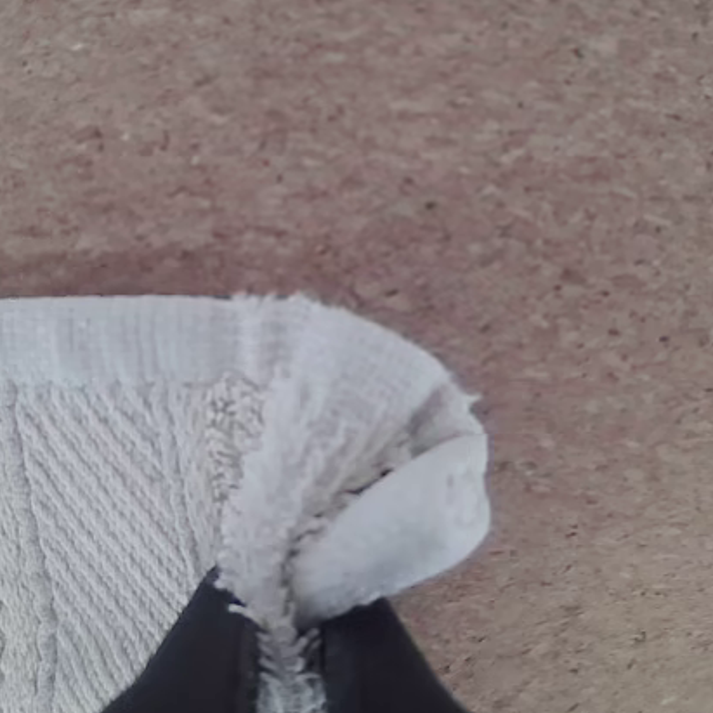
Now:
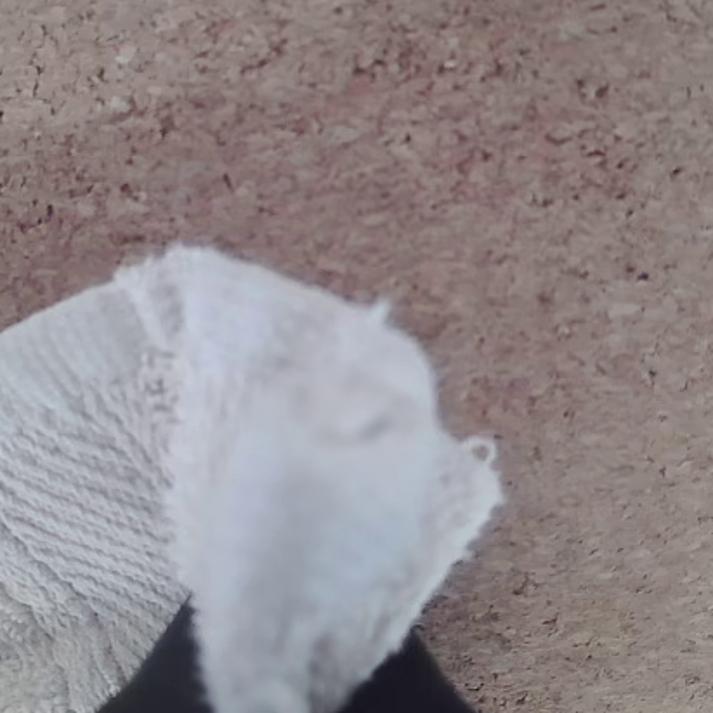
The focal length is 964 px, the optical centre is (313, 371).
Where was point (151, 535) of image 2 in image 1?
moved
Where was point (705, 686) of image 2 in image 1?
out of view
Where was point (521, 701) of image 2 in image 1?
out of view
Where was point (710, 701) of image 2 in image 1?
out of view
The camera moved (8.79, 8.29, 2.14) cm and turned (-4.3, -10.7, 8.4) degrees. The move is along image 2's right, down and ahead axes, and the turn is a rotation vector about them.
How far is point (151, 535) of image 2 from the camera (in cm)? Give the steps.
Same point in image 1: it moved, so can't triangulate
Depth by eye ~ 9.8 cm
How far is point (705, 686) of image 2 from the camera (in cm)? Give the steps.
Same point in image 1: out of view, so can't triangulate
Depth by eye ~ 10.1 cm
